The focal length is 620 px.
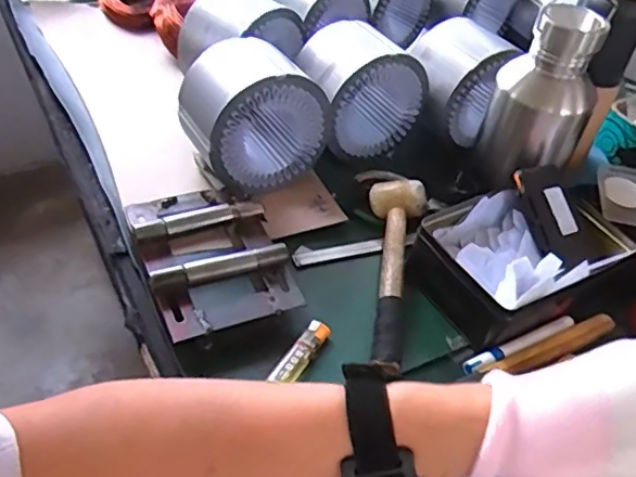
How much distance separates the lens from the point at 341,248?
702 millimetres

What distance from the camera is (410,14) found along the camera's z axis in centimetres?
106.5

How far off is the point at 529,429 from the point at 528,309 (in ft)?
1.123

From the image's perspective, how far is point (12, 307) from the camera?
1.554 m

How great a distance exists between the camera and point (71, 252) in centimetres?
159.7

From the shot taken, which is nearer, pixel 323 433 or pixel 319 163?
pixel 323 433

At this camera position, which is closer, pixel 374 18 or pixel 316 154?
pixel 316 154

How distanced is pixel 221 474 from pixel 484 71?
0.658m

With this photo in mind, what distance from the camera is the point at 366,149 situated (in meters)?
0.823

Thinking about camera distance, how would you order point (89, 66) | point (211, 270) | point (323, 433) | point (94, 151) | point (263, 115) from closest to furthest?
point (323, 433) < point (211, 270) < point (263, 115) < point (94, 151) < point (89, 66)

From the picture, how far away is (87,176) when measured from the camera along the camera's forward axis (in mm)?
753

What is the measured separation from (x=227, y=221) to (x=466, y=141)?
37.6cm

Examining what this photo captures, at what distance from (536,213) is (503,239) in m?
0.049

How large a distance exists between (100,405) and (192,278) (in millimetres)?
280

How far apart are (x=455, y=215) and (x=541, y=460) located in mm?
441

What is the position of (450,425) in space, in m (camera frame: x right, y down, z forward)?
(0.062, 0.087, 0.286)

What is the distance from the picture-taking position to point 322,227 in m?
0.730

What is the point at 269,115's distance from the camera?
0.701 meters

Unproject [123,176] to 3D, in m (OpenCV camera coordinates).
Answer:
(-0.452, -0.145, 1.429)

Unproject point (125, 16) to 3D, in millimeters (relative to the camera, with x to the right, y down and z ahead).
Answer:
(-332, -383, 1061)

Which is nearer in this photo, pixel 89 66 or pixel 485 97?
pixel 485 97

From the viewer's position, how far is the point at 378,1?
99.2cm

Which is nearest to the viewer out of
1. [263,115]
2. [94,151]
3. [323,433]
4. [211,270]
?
[323,433]
